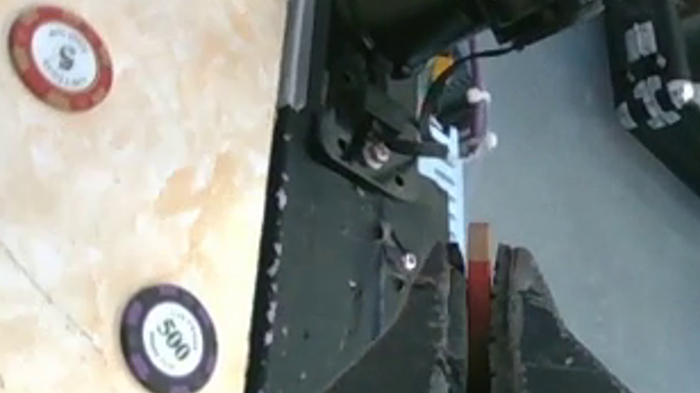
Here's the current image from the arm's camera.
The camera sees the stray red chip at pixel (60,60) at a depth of 0.346 m.
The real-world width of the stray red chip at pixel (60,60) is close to 0.040 m.
